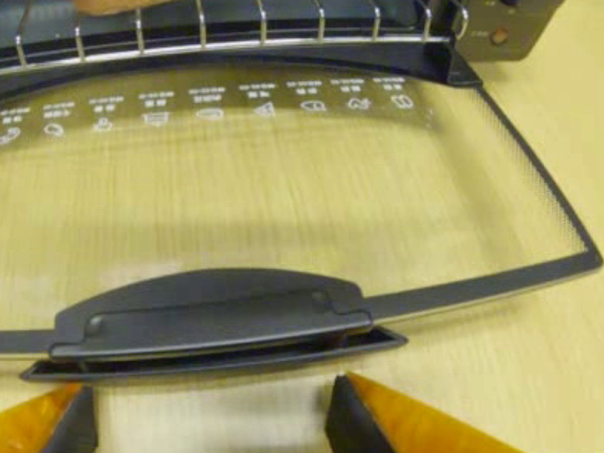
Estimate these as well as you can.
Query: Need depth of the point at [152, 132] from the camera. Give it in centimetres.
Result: 20.4 centimetres.
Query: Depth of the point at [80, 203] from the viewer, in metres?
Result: 0.180 metres.
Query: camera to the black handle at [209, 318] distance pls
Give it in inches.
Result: 5.4 inches.
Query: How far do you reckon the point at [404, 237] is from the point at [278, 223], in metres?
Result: 0.050 metres.
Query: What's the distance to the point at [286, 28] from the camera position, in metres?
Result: 0.197 metres.
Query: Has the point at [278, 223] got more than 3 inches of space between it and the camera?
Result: Yes.
